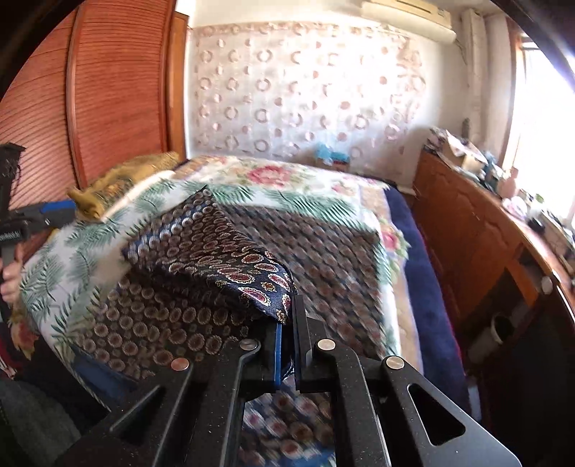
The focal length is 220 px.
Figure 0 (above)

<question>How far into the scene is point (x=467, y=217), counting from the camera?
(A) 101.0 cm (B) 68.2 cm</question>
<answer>A</answer>
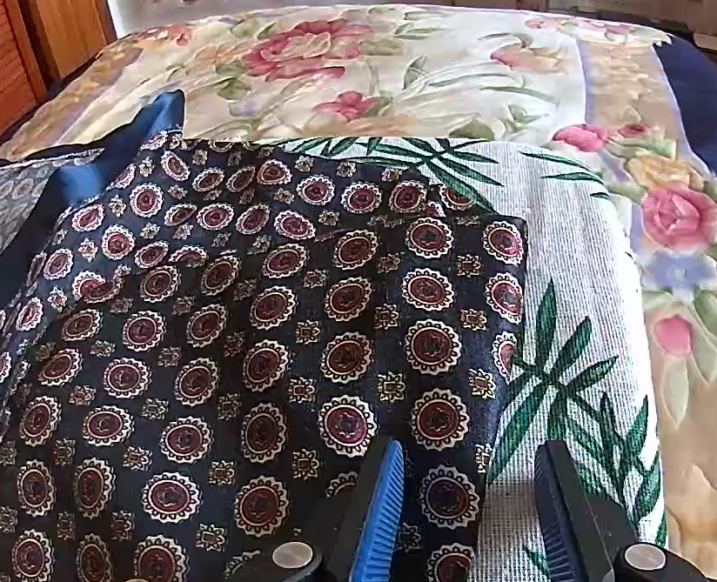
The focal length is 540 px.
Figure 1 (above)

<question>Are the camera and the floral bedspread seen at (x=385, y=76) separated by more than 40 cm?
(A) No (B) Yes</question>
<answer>B</answer>
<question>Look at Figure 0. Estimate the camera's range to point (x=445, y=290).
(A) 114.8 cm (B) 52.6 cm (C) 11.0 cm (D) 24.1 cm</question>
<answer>A</answer>
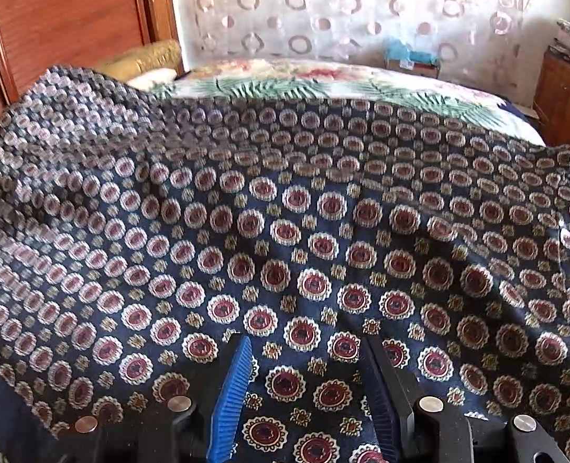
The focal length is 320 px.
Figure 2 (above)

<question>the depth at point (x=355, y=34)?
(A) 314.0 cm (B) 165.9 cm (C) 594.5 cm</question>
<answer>B</answer>
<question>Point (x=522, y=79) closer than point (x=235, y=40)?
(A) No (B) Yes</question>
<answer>B</answer>
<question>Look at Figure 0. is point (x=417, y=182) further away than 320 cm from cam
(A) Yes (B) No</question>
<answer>B</answer>
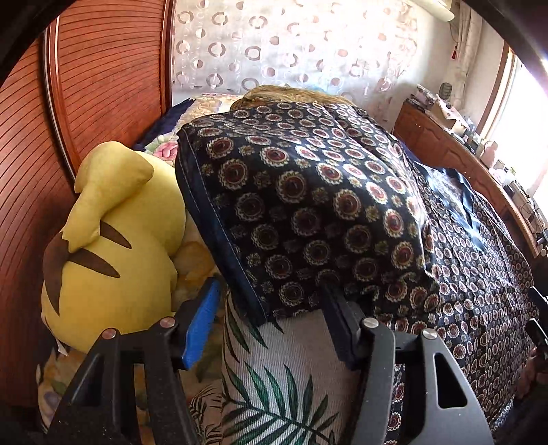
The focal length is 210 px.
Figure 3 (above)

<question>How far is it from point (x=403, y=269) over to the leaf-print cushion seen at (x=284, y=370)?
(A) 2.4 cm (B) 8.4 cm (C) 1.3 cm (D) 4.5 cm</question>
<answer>B</answer>
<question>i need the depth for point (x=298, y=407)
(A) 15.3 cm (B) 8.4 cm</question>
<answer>B</answer>
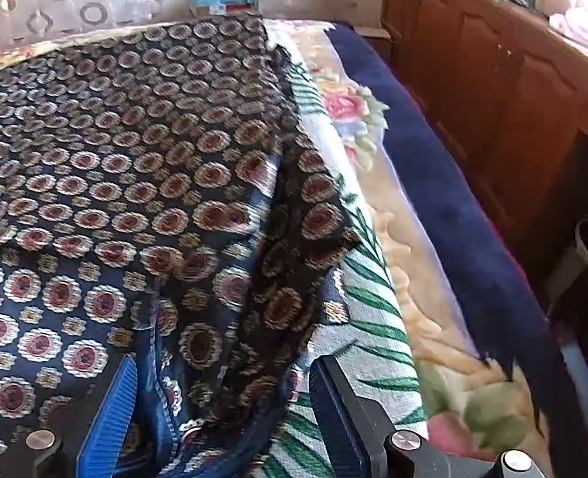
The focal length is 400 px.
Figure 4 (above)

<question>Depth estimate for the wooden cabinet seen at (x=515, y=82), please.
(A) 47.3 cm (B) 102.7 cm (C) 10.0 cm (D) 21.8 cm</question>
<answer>B</answer>
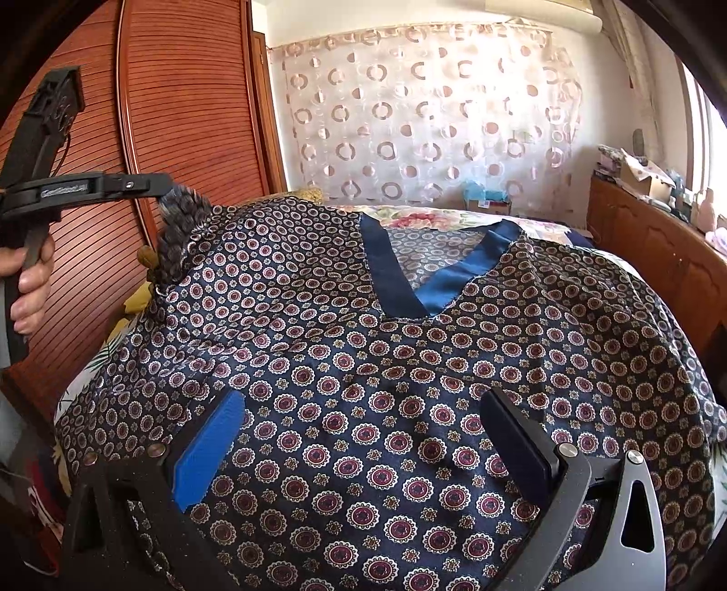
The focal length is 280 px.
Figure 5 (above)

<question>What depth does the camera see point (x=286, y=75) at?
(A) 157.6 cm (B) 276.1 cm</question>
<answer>A</answer>
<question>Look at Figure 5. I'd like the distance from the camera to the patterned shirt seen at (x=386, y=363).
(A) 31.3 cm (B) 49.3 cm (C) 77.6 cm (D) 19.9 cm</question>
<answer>D</answer>
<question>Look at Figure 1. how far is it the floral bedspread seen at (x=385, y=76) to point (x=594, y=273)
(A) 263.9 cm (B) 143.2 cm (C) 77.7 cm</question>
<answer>C</answer>
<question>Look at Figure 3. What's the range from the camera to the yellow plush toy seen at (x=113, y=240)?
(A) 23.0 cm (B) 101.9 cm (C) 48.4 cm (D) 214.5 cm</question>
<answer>A</answer>
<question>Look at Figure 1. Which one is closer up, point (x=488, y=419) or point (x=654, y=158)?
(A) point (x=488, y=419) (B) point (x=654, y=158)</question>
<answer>A</answer>
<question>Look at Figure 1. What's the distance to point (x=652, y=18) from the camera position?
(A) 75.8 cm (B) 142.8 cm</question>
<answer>B</answer>
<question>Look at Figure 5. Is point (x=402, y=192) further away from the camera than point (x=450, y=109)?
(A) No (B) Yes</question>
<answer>B</answer>
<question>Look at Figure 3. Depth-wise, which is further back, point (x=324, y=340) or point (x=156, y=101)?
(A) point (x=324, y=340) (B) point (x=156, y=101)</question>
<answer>B</answer>
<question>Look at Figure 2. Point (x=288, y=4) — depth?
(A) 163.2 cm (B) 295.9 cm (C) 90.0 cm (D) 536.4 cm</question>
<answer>A</answer>
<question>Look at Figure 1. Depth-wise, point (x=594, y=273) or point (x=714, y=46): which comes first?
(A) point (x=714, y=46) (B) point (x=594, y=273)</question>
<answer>B</answer>
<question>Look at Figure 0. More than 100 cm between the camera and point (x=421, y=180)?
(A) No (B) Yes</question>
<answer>B</answer>
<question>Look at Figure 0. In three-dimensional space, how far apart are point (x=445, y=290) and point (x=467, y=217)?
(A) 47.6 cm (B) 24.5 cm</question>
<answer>A</answer>
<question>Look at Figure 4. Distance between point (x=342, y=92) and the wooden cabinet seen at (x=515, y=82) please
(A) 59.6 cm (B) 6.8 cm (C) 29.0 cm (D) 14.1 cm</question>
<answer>A</answer>
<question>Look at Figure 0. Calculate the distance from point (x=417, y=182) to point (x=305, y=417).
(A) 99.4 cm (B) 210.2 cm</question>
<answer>B</answer>
